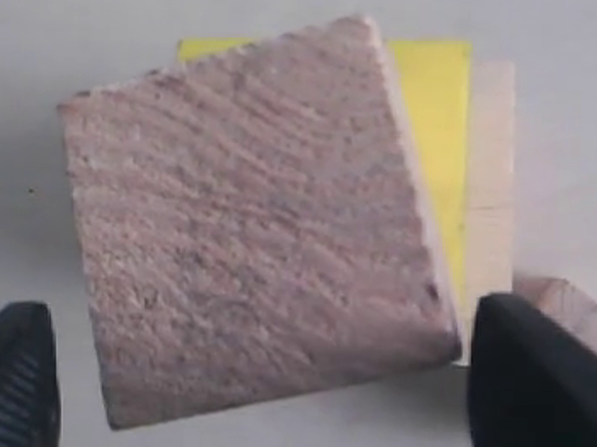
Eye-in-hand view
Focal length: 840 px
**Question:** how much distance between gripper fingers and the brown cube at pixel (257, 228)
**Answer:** around 1.9 cm

